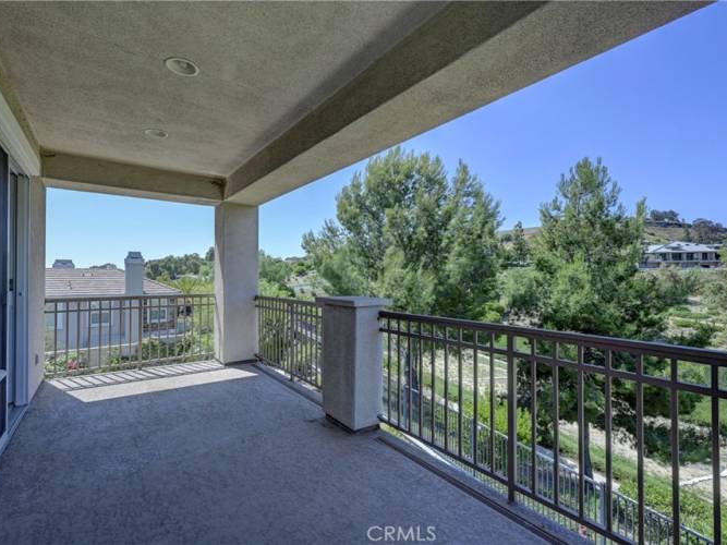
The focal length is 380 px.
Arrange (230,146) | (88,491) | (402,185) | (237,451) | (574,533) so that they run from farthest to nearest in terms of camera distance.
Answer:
(402,185)
(230,146)
(237,451)
(88,491)
(574,533)

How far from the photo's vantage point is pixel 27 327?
3.52m

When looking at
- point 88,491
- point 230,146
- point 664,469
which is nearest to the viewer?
point 88,491

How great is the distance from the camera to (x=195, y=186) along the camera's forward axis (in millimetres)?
5014

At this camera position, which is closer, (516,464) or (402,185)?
(516,464)

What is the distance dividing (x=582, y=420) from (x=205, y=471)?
2.18 m

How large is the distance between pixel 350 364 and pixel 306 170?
198cm

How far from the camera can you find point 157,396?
3.90 metres

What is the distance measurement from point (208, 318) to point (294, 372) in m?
2.01

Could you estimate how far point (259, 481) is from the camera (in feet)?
7.37

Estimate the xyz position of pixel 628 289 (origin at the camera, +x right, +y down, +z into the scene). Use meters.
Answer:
(7.50, 0.47, 10.60)

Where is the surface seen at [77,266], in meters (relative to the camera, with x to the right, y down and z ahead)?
(-10.57, -0.23, 14.14)

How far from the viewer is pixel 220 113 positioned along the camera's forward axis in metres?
3.14

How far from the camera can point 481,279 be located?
12.4 metres

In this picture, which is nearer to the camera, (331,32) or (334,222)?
(331,32)

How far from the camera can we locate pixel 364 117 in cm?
250

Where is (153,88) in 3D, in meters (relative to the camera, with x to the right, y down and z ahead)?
(-1.51, -1.32, 2.74)

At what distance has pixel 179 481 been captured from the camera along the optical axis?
7.43 ft

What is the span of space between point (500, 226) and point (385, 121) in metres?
11.5

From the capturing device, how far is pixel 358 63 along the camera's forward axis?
2.38 m

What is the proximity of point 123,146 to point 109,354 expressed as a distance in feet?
8.54

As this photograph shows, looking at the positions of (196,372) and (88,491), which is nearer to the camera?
(88,491)

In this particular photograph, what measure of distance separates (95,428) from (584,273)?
11875 millimetres
